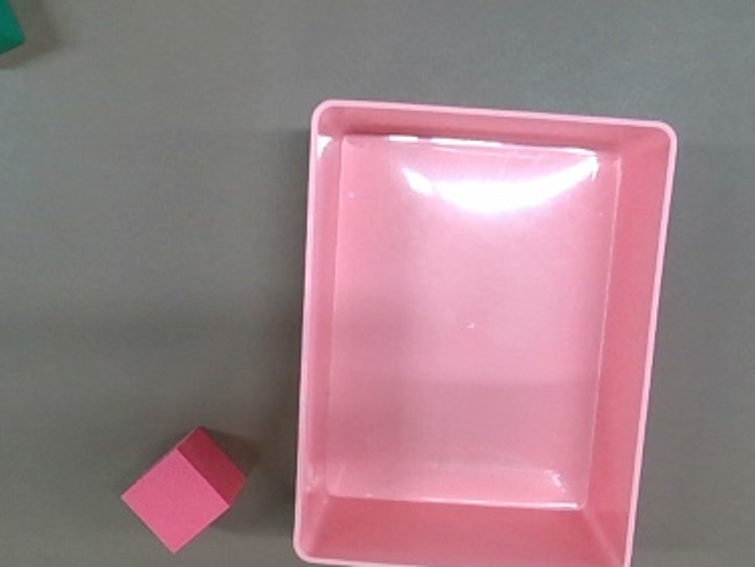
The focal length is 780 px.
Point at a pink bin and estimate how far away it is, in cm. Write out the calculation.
Location: (645, 326)
Edge pixels: (301, 330), (652, 354)
Size in the image = √((652 − 301)² + (354 − 330)²) = 352 px
Real size ≈ 24.4 cm
Distance = focal length × real size / size in the image = 780 × 24.4 / 352 = 54.1 cm
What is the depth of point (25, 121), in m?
0.60
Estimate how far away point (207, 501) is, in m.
0.58
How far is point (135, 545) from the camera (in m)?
0.66
